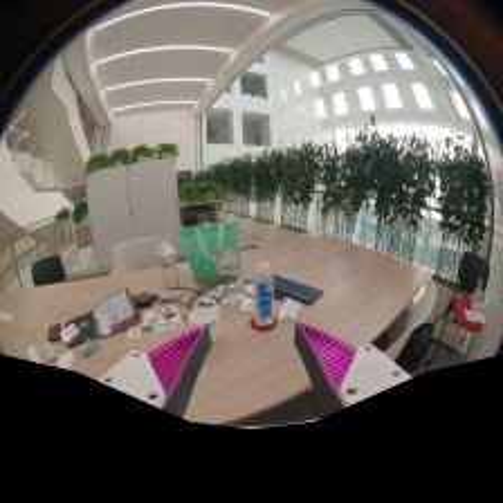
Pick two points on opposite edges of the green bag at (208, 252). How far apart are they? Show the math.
Actual size: about 23.8 cm
Edge pixels: (188, 255), (239, 248)
Size in the image = sqrt((239 - 188)^2 + (255 - 248)^2) = 51 px
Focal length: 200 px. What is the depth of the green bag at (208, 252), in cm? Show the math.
Depth = focal length * actual size / size in the image = 200 * 23.8 / 51 = 93.3 cm
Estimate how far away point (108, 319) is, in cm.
55.6
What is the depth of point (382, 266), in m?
0.979
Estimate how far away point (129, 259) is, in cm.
109.4
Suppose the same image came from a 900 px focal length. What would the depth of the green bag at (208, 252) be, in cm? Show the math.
Depth = focal length * actual size / size in the image = 900 * 23.8 / 51 = 420.0 cm
